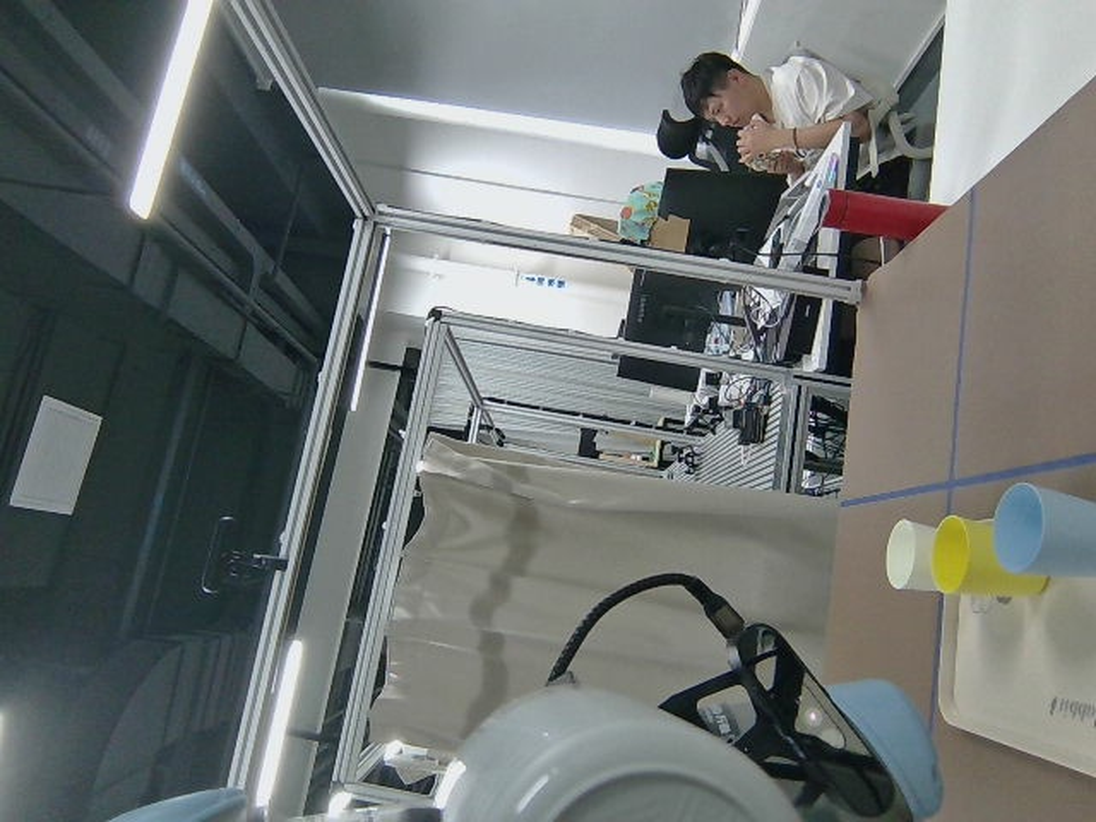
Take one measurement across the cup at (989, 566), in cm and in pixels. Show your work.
True span ≈ 6.9 cm
Edge pixels: (988, 595), (992, 521)
Apparent span = √((992 - 988)² + (595 - 521)²) = 74 px
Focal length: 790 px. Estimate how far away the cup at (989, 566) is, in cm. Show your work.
Depth = focal length · true span / apparent span = 790 · 6.9 / 74 = 73.7 cm
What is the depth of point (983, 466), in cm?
90.6
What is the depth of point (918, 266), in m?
1.19
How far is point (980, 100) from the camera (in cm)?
129.8
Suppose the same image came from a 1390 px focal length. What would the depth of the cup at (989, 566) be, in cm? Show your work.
Depth = focal length · true span / apparent span = 1390 · 6.9 / 74 = 129.6 cm
